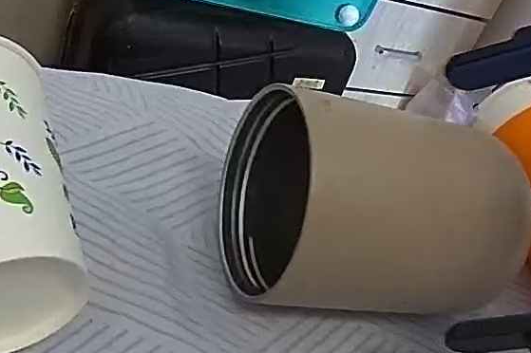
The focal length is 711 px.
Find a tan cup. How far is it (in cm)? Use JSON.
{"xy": [375, 204], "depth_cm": 22.1}
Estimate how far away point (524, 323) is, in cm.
20.3
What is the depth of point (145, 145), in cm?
29.4
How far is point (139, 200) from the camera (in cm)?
27.1
